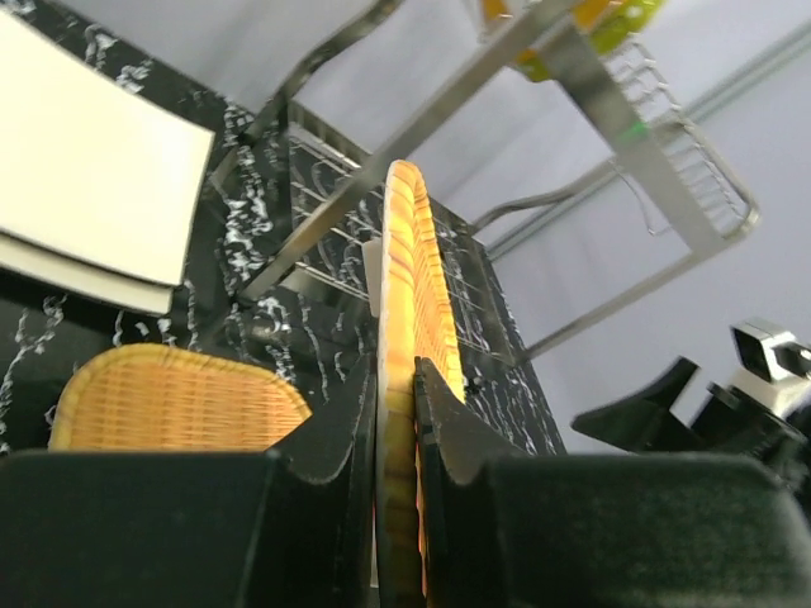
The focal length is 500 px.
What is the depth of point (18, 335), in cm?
32.6
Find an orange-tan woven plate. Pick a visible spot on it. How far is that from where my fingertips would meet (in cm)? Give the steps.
Where the fingertips would meet: at (401, 373), depth ≈ 14.9 cm
Orange-tan woven plate: at (142, 395), depth ≈ 35.1 cm
Ahead = object depth - fingertip depth = 35.1 - 14.9 = 20.2 cm
Right of the fingertips ≈ -18.8 cm
Down from the fingertips ≈ 4.3 cm
Straight-line distance = √(ahead² + right² + down²) = √(20.2² + (-18.8)² + 4.3²) = 27.9 cm
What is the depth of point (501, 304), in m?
0.980
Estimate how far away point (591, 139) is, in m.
0.879
